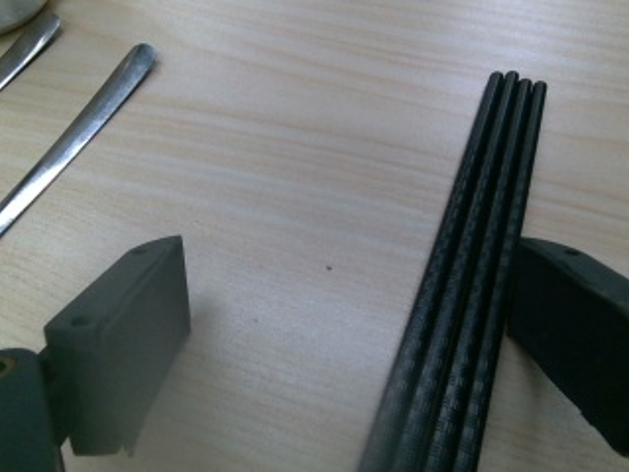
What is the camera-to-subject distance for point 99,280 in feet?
0.226

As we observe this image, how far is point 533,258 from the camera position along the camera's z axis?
3.23 inches

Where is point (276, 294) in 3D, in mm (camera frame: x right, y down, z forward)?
(-10, 15, 107)

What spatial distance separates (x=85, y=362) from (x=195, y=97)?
10.5cm

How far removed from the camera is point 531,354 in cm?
9.4

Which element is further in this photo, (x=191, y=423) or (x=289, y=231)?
(x=289, y=231)

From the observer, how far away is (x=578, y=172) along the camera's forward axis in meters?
0.126

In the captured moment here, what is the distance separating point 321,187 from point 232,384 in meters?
0.058

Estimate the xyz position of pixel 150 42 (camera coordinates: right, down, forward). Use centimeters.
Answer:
(-5.9, -7.0, 15.3)

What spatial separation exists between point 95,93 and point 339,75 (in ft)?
0.268

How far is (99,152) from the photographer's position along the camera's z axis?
129 millimetres

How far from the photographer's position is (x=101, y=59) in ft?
0.487

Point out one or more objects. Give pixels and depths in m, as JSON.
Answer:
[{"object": "wooden tabletop", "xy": [289, 148], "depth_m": 0.130}]

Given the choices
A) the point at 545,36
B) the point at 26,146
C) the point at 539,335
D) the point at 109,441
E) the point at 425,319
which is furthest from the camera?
the point at 545,36

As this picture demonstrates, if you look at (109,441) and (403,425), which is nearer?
(109,441)

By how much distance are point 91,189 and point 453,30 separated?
13.6cm

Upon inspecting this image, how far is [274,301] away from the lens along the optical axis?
0.349 ft

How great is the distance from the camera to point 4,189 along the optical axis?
0.401ft
